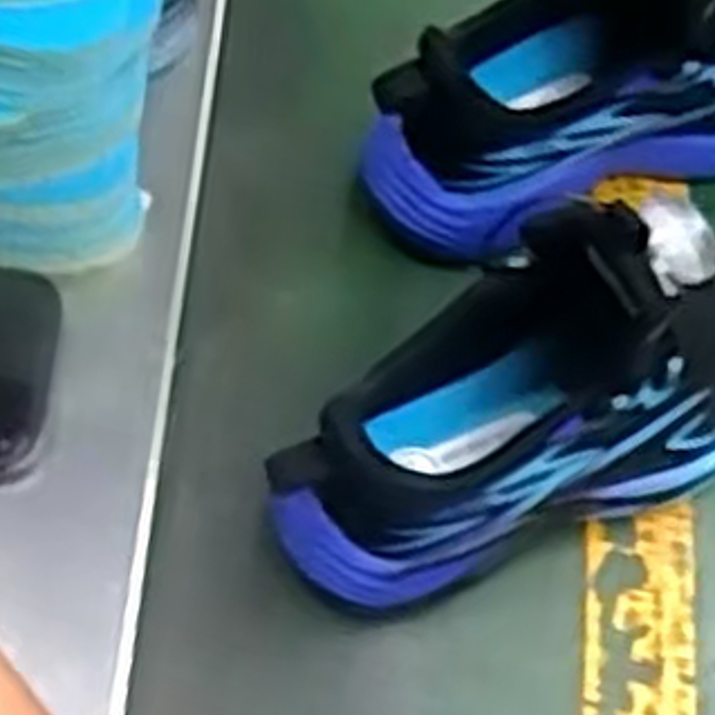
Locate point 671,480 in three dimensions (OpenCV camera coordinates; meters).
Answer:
(0.110, 0.044, 0.556)

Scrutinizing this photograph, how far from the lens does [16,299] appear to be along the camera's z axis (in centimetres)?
55.9

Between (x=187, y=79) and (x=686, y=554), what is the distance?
0.269 metres

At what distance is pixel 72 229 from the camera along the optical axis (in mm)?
556

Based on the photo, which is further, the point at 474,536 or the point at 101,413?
the point at 101,413

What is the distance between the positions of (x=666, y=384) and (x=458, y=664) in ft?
0.393

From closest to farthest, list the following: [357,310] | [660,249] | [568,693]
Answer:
[660,249] < [568,693] < [357,310]

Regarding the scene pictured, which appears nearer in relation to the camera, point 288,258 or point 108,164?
point 108,164

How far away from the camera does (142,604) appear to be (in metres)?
0.543

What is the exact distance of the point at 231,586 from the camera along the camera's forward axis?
1.800ft

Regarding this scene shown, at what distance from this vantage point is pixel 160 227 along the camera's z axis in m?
0.620

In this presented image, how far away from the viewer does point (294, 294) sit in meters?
0.604

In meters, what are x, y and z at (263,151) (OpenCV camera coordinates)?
(-0.038, -0.081, 0.625)

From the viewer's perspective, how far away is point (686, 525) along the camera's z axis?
574 millimetres

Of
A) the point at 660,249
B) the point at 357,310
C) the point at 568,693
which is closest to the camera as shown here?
the point at 660,249

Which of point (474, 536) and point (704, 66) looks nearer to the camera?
point (474, 536)

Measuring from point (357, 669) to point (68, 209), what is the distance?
0.191m

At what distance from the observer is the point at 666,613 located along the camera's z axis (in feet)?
1.833

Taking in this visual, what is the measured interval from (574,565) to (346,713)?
10.1 centimetres

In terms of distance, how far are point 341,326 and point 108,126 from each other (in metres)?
0.123

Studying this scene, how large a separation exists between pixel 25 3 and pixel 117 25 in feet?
0.128

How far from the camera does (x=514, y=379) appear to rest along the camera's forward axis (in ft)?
1.800

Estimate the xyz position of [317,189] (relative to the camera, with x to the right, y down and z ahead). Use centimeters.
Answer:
(-1.6, -6.6, 62.1)
